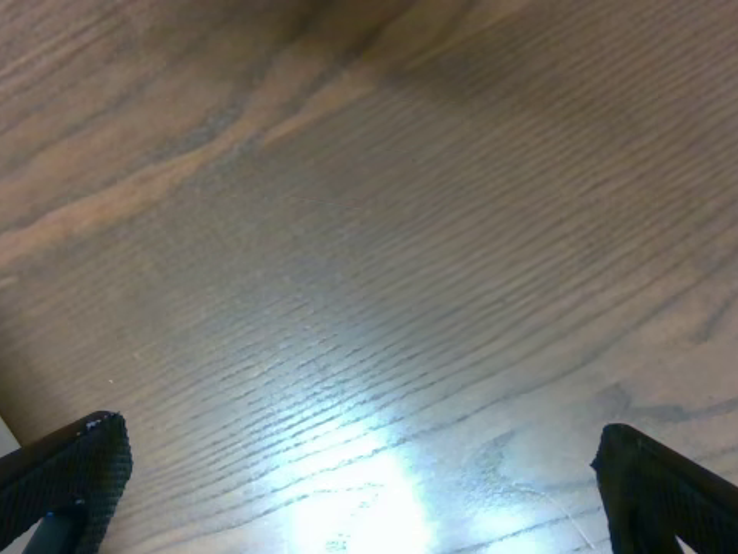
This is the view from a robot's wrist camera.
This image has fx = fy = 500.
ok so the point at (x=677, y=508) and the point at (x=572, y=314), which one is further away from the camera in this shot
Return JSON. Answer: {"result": "point at (x=572, y=314)"}
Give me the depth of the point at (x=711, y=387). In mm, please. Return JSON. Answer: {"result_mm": 247}
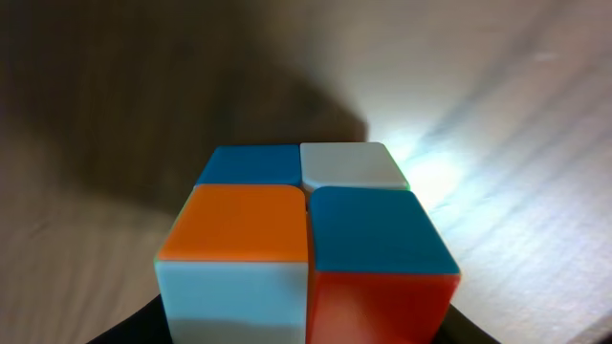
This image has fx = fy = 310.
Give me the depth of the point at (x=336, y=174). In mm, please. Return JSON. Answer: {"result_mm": 77}
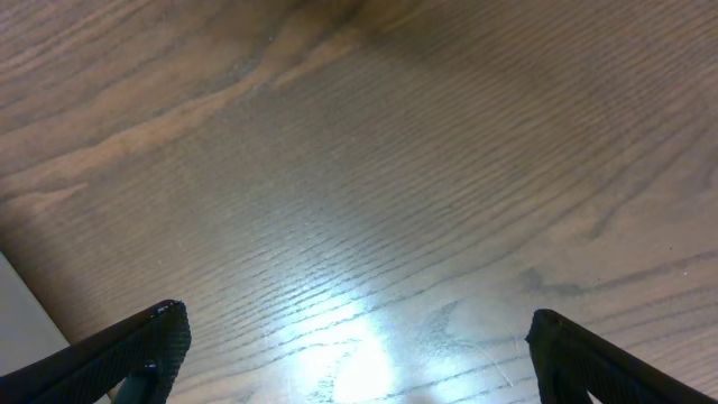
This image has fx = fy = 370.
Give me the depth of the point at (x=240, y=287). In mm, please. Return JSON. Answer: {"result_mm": 251}
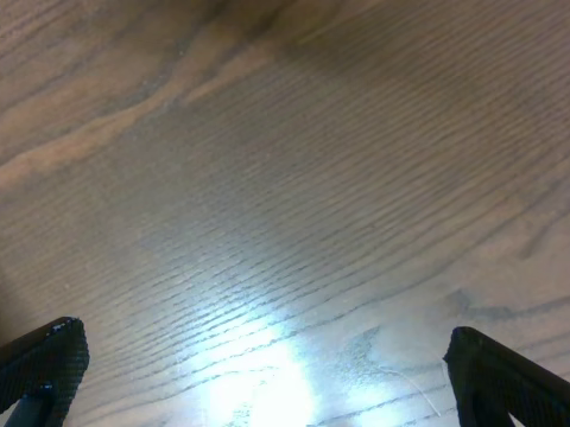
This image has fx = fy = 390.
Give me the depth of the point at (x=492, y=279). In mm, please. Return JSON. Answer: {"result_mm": 251}
